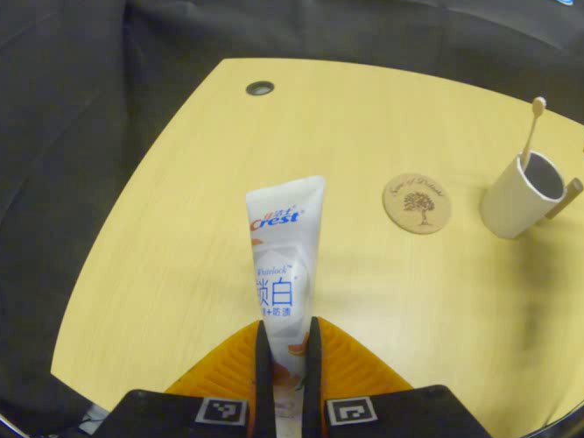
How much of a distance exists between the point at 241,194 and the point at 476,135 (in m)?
0.476

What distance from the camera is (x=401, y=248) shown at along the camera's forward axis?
348mm

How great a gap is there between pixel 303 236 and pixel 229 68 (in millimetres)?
665

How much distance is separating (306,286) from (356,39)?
662 millimetres

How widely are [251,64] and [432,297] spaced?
0.689m

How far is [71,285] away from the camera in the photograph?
0.622 m

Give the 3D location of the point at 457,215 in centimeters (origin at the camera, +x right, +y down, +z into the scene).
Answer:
(24.9, -0.2, 36.4)

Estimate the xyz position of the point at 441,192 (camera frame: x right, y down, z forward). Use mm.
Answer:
(233, -43, 385)

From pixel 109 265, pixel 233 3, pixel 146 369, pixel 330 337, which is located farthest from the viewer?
pixel 233 3

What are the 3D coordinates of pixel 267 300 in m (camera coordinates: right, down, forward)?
(-0.011, 0.043, 0.121)

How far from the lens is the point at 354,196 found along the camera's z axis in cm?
39.1

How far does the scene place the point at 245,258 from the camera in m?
0.353

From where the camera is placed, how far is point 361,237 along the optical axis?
359mm

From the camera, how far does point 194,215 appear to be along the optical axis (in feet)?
1.274

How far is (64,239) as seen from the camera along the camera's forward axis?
581 mm

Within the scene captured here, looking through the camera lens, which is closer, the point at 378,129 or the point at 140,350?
the point at 140,350

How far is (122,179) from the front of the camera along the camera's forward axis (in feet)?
2.502

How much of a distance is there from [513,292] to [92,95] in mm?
1015

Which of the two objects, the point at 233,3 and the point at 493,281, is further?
the point at 233,3

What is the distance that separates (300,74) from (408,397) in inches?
25.97

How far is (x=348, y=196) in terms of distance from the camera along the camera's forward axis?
39.2 centimetres

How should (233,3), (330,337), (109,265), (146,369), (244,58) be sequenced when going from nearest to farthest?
1. (330,337)
2. (146,369)
3. (109,265)
4. (233,3)
5. (244,58)

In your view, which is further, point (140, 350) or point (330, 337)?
point (140, 350)
